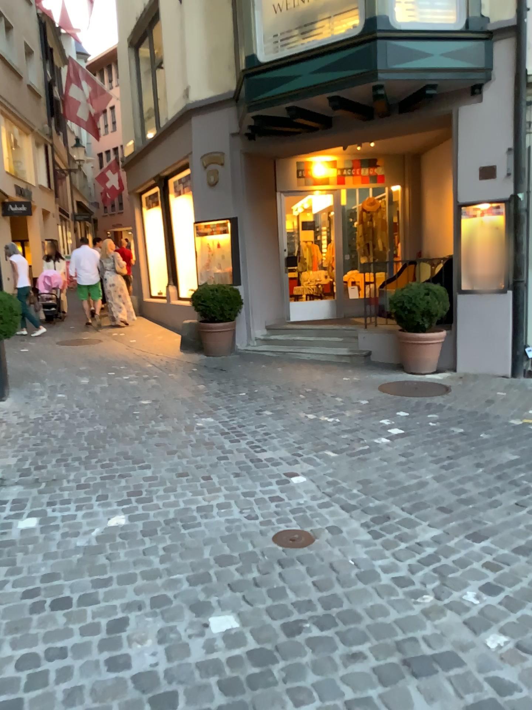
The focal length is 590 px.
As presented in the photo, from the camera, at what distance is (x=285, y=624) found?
85.4 inches

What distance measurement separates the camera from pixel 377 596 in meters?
2.34

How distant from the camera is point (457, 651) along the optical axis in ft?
6.54

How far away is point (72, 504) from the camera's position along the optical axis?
328cm

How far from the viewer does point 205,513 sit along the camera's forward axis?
3176mm

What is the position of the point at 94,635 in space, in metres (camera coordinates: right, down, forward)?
(-0.62, 1.04, 2.12)

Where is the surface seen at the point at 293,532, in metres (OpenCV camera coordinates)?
(0.14, 0.92, 2.92)

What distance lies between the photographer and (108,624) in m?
2.19

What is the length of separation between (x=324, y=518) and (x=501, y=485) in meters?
1.13

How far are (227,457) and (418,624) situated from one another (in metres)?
2.09

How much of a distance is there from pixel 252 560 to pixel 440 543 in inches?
35.1

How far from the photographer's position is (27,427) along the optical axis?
4844 millimetres

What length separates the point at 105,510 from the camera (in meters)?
3.20

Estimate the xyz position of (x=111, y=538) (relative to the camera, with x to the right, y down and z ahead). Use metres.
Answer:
(-0.75, 0.93, 2.88)

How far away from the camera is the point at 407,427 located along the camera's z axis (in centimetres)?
462

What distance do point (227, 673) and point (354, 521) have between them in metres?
1.28
